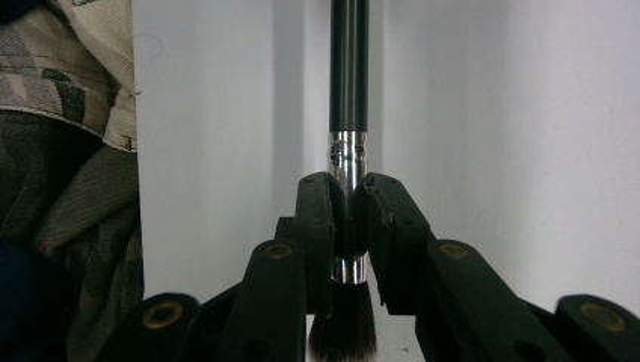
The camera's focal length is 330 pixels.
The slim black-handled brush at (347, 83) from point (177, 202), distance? Roughly 4.1 inches.
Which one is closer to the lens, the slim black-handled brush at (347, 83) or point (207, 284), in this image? The closer one is the slim black-handled brush at (347, 83).
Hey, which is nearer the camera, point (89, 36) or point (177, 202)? Point (177, 202) is in front.
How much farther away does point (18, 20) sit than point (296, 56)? That's about 1.1 inches.
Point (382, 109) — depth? It's about 5.9 inches away.
